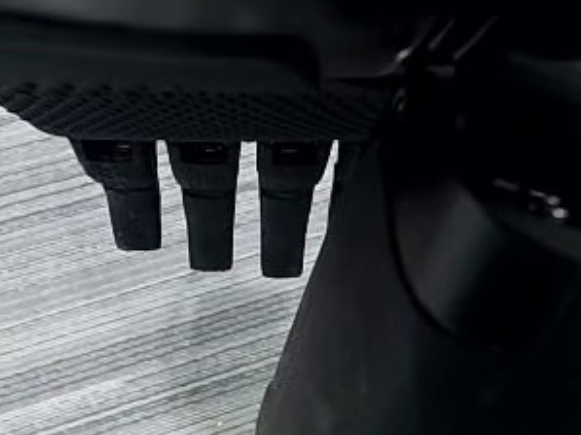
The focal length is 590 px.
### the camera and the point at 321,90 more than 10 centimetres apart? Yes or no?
No.

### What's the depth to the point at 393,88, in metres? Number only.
0.066

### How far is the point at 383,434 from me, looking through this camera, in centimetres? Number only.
6.6

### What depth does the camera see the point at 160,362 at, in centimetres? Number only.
52.5

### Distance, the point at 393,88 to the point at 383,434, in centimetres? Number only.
3.8

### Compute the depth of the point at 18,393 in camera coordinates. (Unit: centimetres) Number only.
50.6

